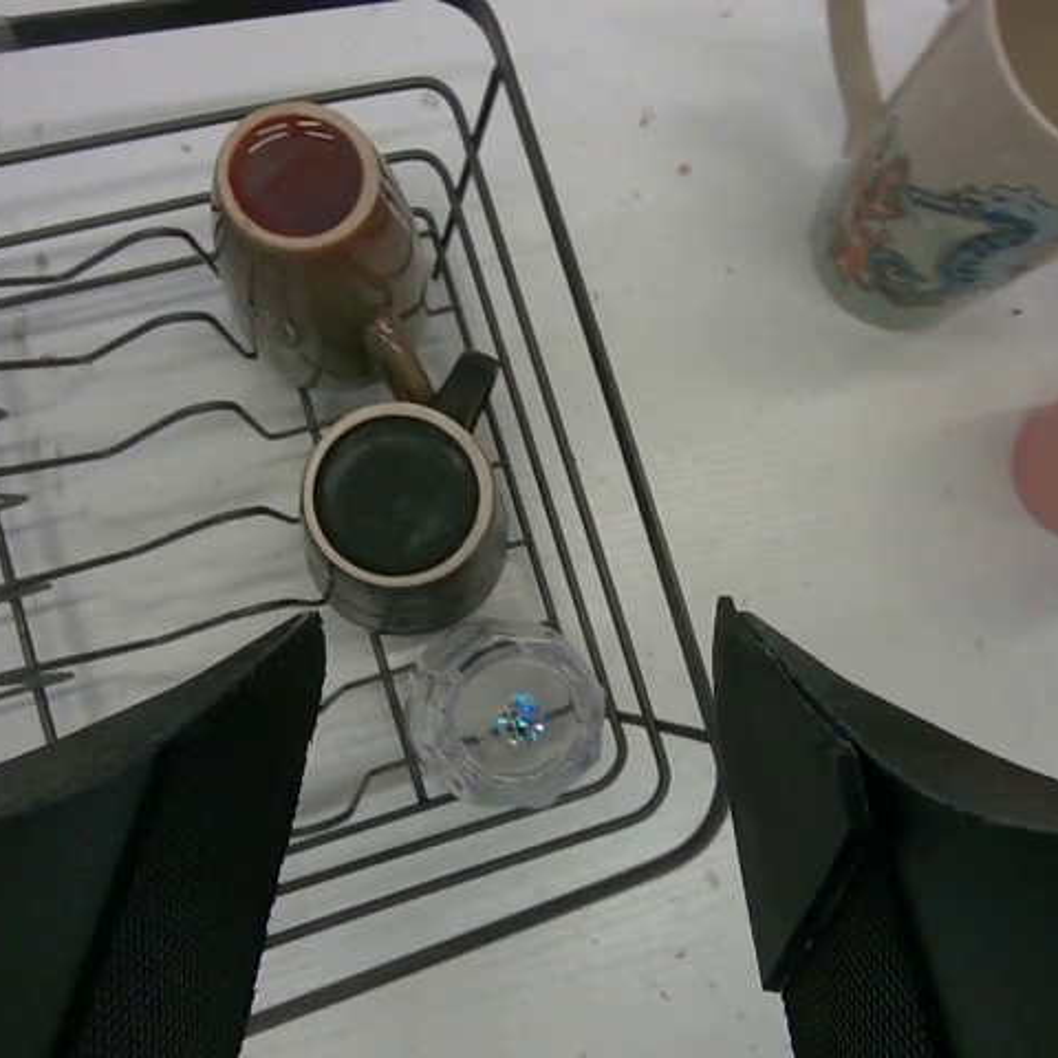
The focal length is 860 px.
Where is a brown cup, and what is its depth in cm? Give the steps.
Position in the image: (322, 265)
Edges: (218, 254), (422, 251)
Span in pixels = √((422 − 218)² + (254 − 251)²) = 204 px
True span ≈ 5.8 cm
Distance = focal length × true span / span in pixels = 860 × 5.8 / 204 = 24.5 cm
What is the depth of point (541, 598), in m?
0.327
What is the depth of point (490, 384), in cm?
27.6
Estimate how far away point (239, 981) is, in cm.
10.8
